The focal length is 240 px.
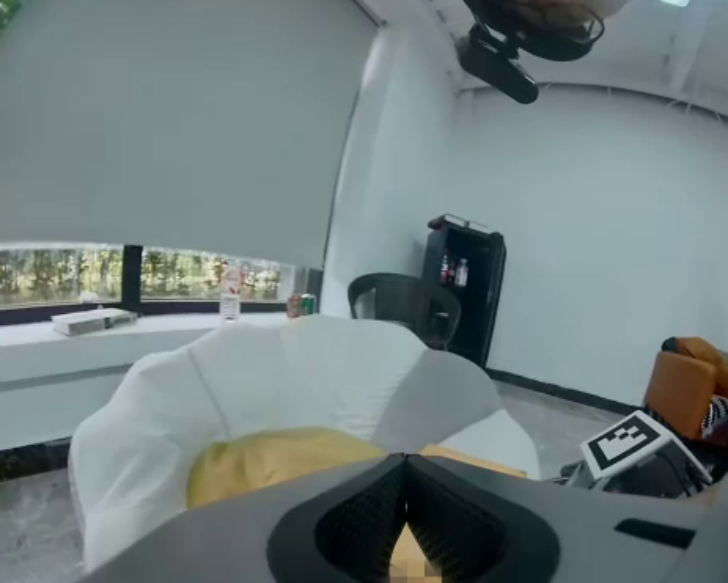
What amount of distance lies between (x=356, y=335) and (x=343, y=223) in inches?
32.81

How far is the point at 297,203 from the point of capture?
1228 mm

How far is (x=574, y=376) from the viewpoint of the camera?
4.197 feet

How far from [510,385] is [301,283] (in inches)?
67.04

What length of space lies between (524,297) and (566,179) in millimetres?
1059

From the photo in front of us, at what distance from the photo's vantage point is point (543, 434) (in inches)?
32.30

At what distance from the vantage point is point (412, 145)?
1570 mm

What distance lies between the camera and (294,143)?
3.789ft

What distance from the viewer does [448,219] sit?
4.708 ft

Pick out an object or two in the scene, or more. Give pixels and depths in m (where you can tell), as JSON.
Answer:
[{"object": "black cabinet", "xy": [461, 286], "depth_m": 1.482}, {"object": "orange sofa", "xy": [689, 390]}]

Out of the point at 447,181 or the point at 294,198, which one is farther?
the point at 447,181

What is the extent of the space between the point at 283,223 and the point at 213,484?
3.631ft

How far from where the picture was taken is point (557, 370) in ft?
4.503

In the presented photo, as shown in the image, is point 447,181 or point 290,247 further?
point 447,181

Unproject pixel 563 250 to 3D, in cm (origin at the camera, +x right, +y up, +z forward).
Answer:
(150.0, 38.2, 145.1)

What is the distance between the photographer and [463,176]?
6.623ft

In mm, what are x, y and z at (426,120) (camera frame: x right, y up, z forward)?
(436, 1363, 1666)

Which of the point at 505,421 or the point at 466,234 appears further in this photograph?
the point at 466,234
